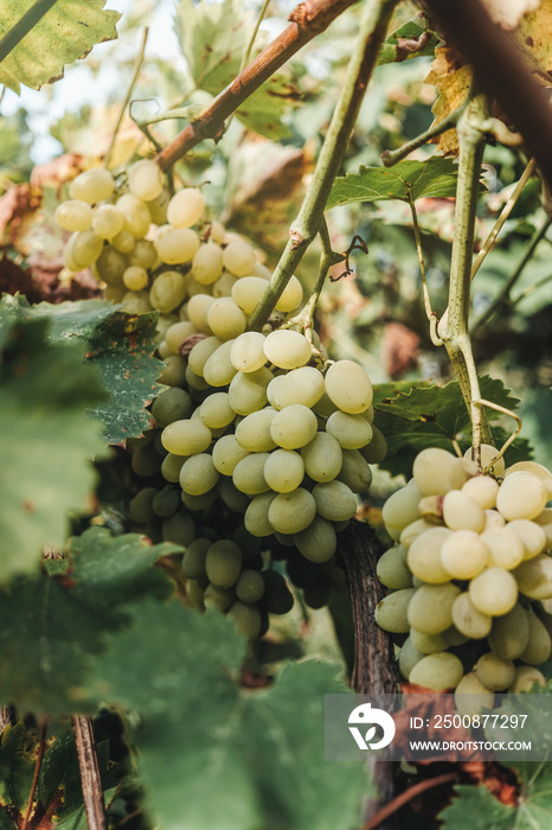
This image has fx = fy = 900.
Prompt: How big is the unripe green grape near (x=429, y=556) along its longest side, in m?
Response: 0.021 m.

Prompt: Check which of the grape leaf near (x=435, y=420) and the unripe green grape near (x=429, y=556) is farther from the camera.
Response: The grape leaf.

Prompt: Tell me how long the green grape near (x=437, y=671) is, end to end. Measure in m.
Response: 0.021 m.

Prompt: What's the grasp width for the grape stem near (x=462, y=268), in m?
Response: 0.008 m.

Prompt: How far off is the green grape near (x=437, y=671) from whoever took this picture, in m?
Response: 0.358 m.

